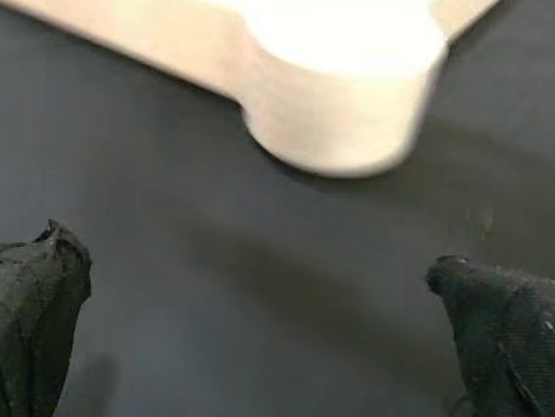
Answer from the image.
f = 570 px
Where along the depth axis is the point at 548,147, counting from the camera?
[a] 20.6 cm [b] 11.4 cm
a
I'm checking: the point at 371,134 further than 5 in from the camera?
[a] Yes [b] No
a
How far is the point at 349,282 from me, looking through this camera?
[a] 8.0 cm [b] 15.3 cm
b
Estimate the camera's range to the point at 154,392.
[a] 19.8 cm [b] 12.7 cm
b
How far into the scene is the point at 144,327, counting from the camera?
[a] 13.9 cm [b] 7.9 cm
a
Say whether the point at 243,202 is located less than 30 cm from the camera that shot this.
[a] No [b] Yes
b
